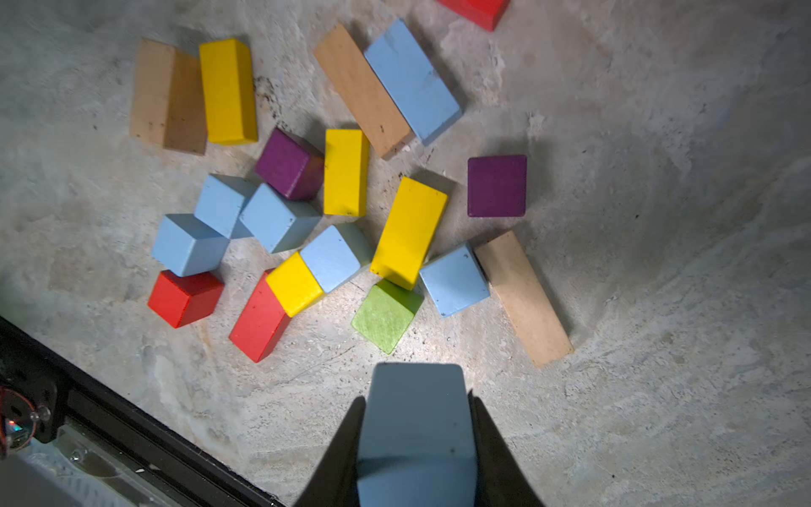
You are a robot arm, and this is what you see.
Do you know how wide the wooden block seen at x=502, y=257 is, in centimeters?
2.4cm

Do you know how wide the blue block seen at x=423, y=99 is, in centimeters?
2.8cm

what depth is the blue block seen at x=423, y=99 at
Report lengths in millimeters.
164mm

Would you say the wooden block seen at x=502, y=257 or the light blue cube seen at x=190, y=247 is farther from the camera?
The light blue cube

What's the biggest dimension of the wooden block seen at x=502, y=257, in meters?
0.075m

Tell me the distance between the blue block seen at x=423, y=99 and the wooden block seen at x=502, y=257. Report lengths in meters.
0.096m

